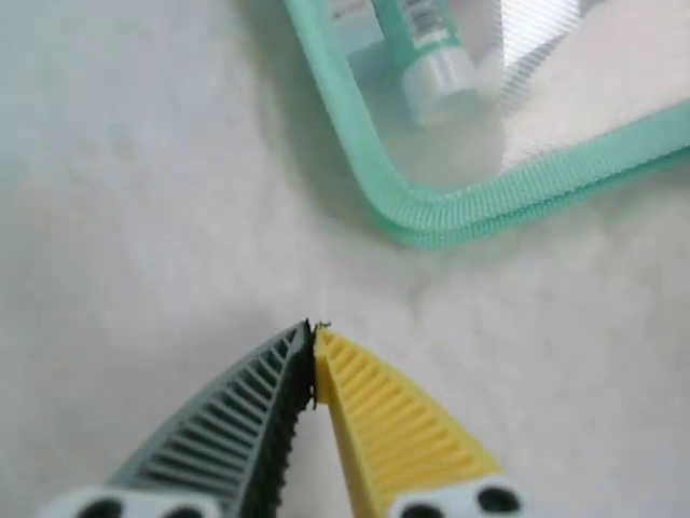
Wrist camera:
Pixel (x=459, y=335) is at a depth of 15 cm.
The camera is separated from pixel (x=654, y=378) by 14 cm.
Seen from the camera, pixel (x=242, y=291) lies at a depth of 15 cm.
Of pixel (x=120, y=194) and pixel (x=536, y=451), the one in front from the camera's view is pixel (x=536, y=451).
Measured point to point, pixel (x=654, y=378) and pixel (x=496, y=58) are 11 cm apart.
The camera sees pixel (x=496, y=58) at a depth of 16 cm.
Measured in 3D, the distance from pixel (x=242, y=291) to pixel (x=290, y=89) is 7 cm.
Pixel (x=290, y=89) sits 16 cm from the camera.
